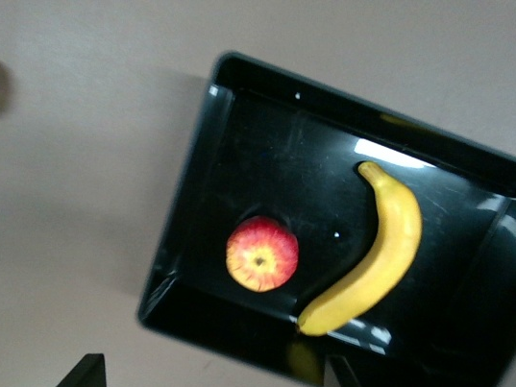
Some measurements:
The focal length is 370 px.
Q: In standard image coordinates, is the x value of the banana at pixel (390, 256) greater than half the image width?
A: yes
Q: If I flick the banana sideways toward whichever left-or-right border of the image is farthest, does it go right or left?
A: left
